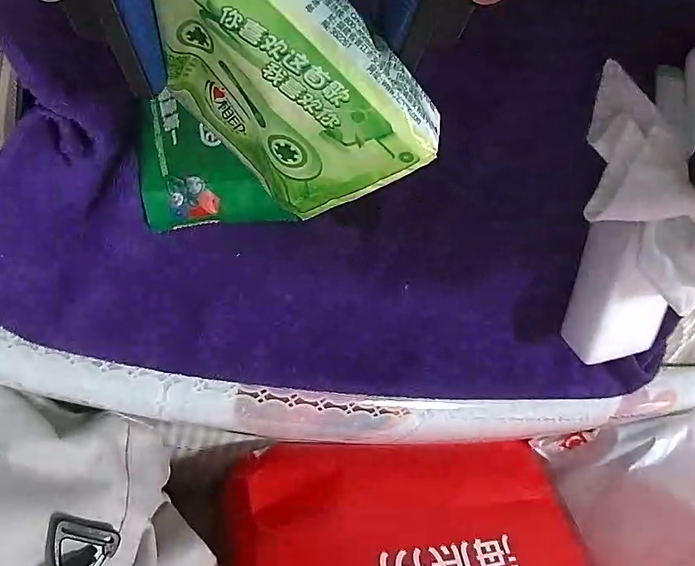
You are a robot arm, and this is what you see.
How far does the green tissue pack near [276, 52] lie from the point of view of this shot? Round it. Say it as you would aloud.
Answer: nine centimetres
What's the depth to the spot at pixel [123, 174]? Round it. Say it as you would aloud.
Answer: sixteen centimetres
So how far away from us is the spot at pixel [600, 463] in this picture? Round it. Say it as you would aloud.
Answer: thirty-five centimetres
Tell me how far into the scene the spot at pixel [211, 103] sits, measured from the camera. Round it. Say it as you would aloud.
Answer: eleven centimetres
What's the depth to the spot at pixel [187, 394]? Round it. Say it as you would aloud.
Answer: twenty-one centimetres
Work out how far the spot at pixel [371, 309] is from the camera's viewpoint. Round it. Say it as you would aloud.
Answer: twenty-three centimetres
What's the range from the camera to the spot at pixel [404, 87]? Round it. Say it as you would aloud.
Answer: ten centimetres
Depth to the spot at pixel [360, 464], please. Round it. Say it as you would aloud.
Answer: thirty centimetres
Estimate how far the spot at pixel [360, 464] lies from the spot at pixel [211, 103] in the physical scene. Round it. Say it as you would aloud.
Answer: twenty-five centimetres
